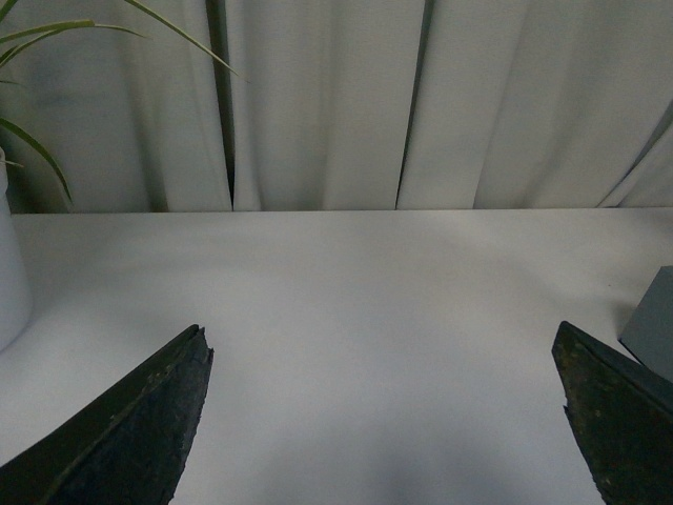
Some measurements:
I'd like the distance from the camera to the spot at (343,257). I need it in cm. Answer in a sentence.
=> Seen from the camera, the spot at (343,257) lies at a depth of 46cm.
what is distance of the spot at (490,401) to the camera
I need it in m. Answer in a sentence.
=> The range from the camera to the spot at (490,401) is 0.31m.
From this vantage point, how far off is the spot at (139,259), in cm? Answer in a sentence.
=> Relative to the camera, the spot at (139,259) sits at a depth of 44cm.
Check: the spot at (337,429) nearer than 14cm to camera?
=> nope
